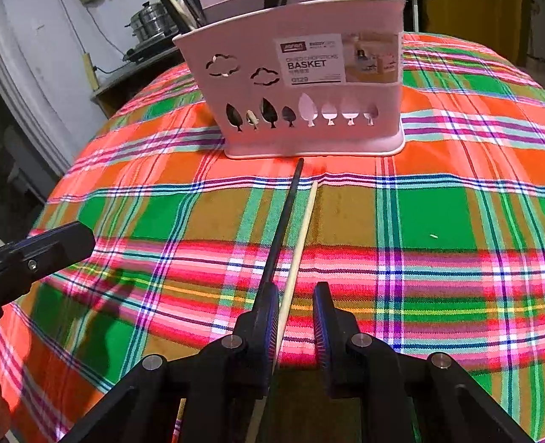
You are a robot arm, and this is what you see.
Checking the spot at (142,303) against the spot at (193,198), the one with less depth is the spot at (142,303).
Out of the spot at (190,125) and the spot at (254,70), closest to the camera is the spot at (254,70).
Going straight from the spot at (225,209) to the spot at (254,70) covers nine centimetres.
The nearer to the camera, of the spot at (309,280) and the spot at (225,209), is the spot at (309,280).
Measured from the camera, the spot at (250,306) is thirteen centimetres away.
